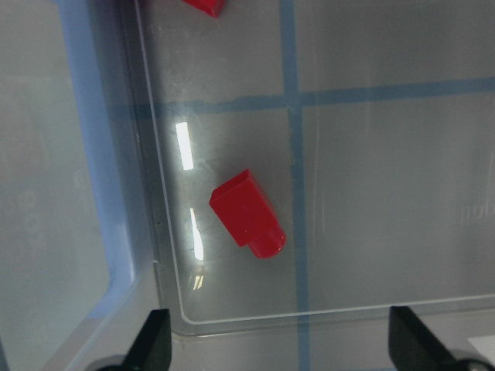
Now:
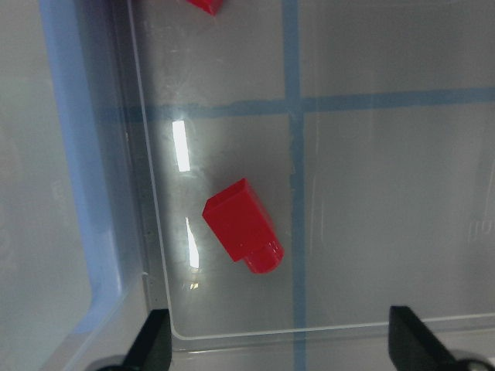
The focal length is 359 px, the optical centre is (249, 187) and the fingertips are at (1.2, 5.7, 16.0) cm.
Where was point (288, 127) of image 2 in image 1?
[287, 121]
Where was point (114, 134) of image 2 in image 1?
[125, 130]
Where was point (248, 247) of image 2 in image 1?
[252, 233]
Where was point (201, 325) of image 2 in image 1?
[209, 310]
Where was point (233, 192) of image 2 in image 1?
[237, 181]
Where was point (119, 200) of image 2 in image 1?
[131, 192]
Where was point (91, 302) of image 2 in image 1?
[109, 284]
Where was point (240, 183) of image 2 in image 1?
[244, 173]
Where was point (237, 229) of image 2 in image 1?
[241, 215]
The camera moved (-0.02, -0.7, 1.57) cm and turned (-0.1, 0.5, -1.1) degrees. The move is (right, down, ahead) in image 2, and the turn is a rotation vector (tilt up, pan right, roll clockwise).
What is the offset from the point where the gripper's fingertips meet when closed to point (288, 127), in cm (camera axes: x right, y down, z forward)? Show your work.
Match in image 1: (287, 121)
Lens distortion: small
Without the rotation = (287, 121) rotated by (0.1, -0.5, 1.1) degrees = (285, 121)
Parallax in y = 121 - 127 = -6 px, too small to triangulate
Depth by eye ≈ 23.4 cm
Right of the camera = (x - centre x) · depth / focal length = (288 - 249) · 23.4 / 359 = 2.5 cm
Down from the camera = (y - centre y) · depth / focal length = (127 - 187) · 23.4 / 359 = -3.9 cm
From the fingertips = (right, down, depth) - fingertips = (2.5, -3.9, 23.4) - (1.2, 5.7, 16.0) = (1.3, -9.6, 7.4) cm
If I closed now, would that point be between the fingertips? no
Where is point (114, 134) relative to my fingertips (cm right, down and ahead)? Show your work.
Match in image 1: (125, 130)
Lens distortion: small
Without the rotation = (125, 130) rotated by (0.1, -0.5, 1.1) degrees = (123, 127)
Parallax in x = 123 - 114 = 9 px, too small to triangulate
Depth by eye ≈ 22.2 cm
Right of the camera = (x - centre x) · depth / focal length = (114 - 249) · 22.2 / 359 = -8.3 cm
Down from the camera = (y - centre y) · depth / focal length = (134 - 187) · 22.2 / 359 = -3.3 cm
From the fingertips = (right, down, depth) - fingertips = (-8.3, -3.3, 22.2) - (1.2, 5.7, 16.0) = (-9.5, -9.0, 6.2) cm
If I closed now, would that point be between the fingertips? no
